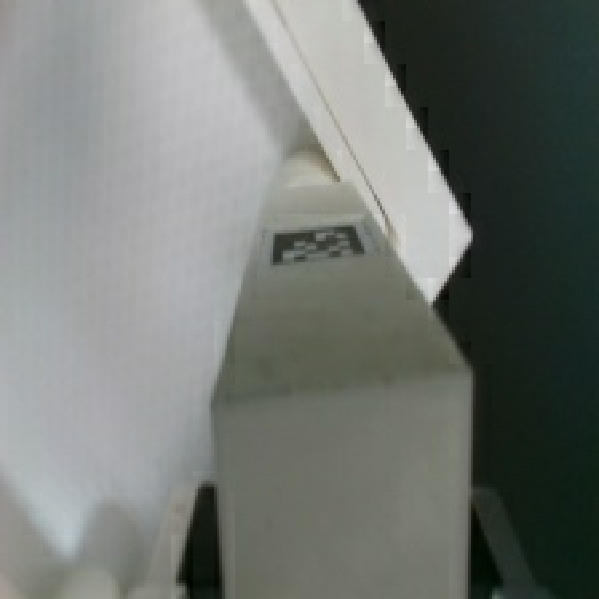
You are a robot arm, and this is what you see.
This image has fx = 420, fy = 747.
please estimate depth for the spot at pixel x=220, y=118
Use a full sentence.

In this image, the depth of the spot at pixel x=220, y=118 is roughly 6.9 inches.

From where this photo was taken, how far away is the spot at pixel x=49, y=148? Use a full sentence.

The photo places the spot at pixel x=49, y=148 at a depth of 6.9 inches.

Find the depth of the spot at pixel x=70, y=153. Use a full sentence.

Relative to the camera, the spot at pixel x=70, y=153 sits at a depth of 6.9 inches.

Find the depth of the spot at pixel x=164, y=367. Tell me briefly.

The spot at pixel x=164, y=367 sits 7.7 inches from the camera.

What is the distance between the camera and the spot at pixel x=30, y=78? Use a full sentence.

The camera's distance to the spot at pixel x=30, y=78 comes out to 6.6 inches.

